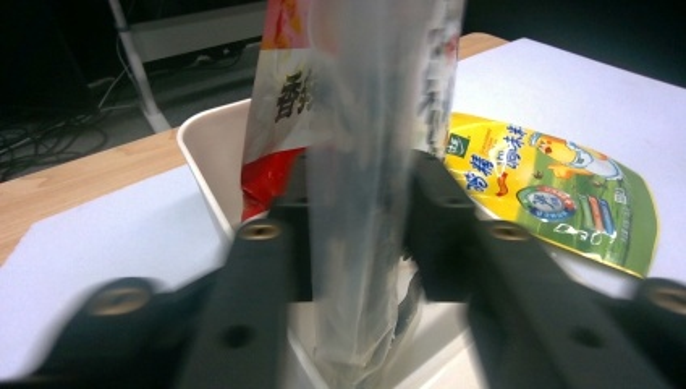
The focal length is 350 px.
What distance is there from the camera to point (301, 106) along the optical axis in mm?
199

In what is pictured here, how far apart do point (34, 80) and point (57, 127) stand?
0.21 meters

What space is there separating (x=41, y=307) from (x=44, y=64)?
4.798 ft

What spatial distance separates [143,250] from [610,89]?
0.58 m

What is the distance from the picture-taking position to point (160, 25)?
1.40 metres

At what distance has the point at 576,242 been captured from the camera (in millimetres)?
253

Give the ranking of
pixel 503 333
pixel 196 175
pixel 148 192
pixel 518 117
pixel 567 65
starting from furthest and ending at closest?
pixel 567 65 > pixel 518 117 > pixel 148 192 > pixel 196 175 > pixel 503 333

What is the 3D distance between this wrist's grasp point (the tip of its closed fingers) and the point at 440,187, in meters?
0.03

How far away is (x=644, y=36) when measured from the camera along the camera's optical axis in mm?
606

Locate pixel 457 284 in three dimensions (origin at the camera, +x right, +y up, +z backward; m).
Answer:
(0.029, -0.023, -0.089)

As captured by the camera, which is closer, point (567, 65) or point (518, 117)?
point (518, 117)

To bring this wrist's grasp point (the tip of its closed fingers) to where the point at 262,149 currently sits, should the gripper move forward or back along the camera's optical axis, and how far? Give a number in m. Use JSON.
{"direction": "forward", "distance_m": 0.084}

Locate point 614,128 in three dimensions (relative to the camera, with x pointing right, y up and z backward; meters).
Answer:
(0.309, 0.075, -0.397)

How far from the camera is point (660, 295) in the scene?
62 mm

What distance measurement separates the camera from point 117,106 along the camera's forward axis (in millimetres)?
1579

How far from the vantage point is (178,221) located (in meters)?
0.27

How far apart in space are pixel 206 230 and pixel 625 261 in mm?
304

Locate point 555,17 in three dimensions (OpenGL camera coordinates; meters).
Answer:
(0.467, 0.390, -0.764)

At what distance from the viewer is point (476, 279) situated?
3.07 inches

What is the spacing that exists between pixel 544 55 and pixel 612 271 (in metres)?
0.42

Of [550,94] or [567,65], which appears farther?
[567,65]

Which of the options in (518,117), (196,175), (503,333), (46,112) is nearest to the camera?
(503,333)

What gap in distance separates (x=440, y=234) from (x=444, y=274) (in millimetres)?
11

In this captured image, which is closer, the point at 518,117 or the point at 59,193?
the point at 59,193

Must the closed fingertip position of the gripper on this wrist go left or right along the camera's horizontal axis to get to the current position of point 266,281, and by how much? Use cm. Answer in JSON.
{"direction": "left", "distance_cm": 1.9}

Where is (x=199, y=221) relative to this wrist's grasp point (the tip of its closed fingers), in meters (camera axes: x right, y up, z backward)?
(-0.117, -0.025, -0.167)

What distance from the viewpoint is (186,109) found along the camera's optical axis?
63.82 inches
